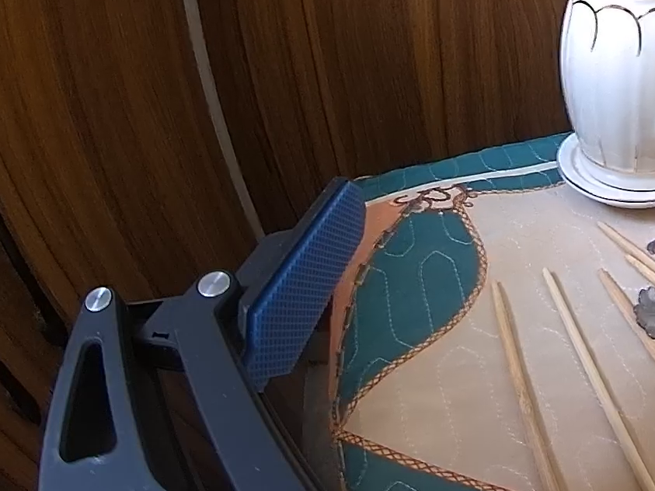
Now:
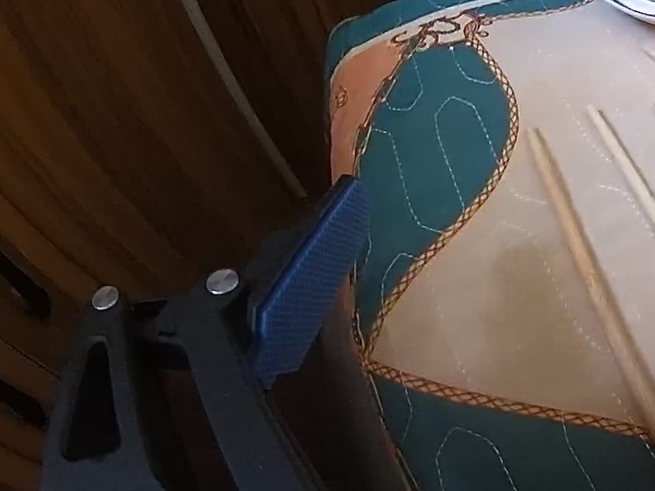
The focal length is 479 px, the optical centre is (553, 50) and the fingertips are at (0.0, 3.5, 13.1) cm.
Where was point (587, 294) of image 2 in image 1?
[517, 404]
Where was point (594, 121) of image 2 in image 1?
[546, 280]
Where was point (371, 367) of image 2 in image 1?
[341, 436]
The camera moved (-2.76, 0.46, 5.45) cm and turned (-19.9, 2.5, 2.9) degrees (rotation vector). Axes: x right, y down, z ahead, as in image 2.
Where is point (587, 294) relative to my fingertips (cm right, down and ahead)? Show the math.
Same point in image 1: (517, 404)
Lens distortion: too large to triangulate
Depth by eye ≈ 14.1 cm
Right of the camera ≈ 1.1 cm
Down from the camera ≈ 7.9 cm
Offset = (right, down, depth) - fingertips = (1.1, 7.9, 14.1) - (0.0, 3.5, 13.1) = (1.1, 4.4, 1.0) cm
If I closed now, would that point be between the fingertips? no
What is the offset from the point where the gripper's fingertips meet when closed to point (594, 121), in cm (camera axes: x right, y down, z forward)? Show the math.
Same point in image 1: (546, 280)
Lens distortion: large, but it has little effect on this depth
With the camera's turn undone = (546, 280) rotated by (19.9, -2.5, -2.9) degrees = (533, 99)
Parallax in x = 533 - 594 = -61 px
Pixels from centre = 533 - 553 = -20 px
Depth = (focal length · move right - pixels from centre · move ahead) / parallax = (479 · (-2.76) - (-20) · 5.45) / (-61) = (-1322.04 - (-109)) / (-61) = -1213.04 / (-61) = 19.9 cm
Right of the camera = (x - centre x) · depth / focal length = (594 - 553) · 19.9 / 479 = 1.7 cm
Down from the camera = (y - centre y) · depth / focal length = (121 - 50) · 19.9 / 479 = 2.9 cm
Offset = (right, down, depth) - fingertips = (1.7, 2.9, 19.9) - (0.0, 3.5, 13.1) = (1.7, -0.6, 6.8) cm
If I closed now, would that point be between the fingertips? no
